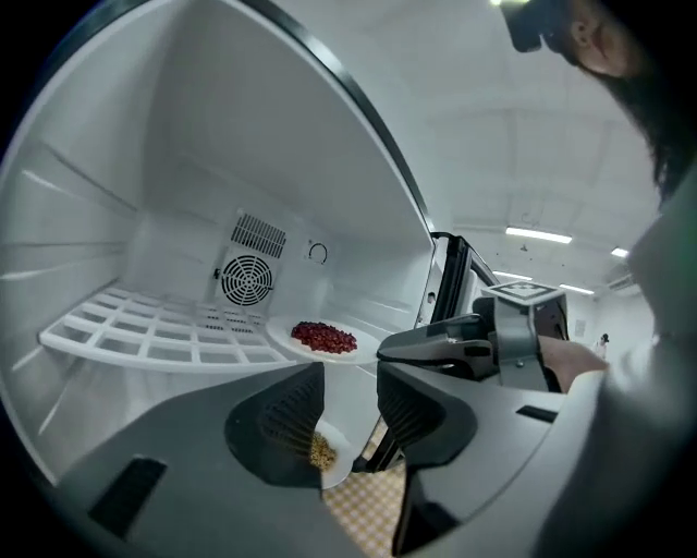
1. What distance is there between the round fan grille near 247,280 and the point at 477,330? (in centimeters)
29.7 cm
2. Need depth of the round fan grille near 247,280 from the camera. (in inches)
9.1 in
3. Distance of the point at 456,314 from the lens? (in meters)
0.230 m
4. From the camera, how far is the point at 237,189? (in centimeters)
19.7 cm
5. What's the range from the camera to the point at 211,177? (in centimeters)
16.5 cm
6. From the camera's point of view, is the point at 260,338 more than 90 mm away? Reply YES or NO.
YES
